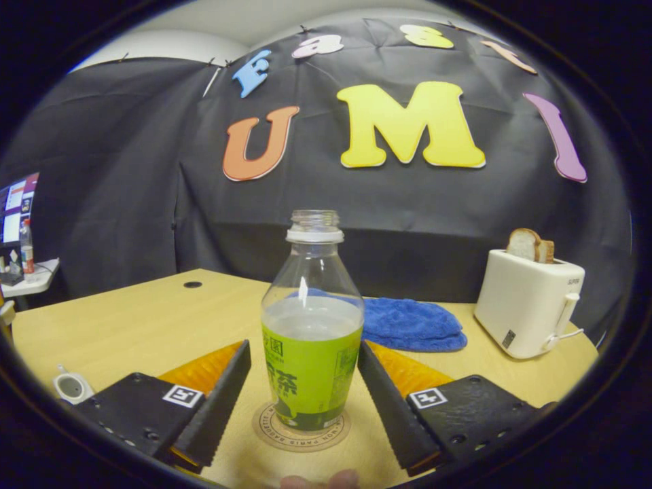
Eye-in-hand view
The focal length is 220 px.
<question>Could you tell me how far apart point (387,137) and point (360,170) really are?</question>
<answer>About 125 mm, straight-line.</answer>
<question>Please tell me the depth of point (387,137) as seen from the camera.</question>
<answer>That's 479 mm.</answer>
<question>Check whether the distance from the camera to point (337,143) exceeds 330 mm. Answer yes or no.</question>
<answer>yes</answer>
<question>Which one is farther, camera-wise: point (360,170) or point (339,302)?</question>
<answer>Point (360,170) is the farther one.</answer>
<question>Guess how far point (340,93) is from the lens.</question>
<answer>That's 533 mm.</answer>
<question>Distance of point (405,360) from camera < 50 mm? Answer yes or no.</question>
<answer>no</answer>
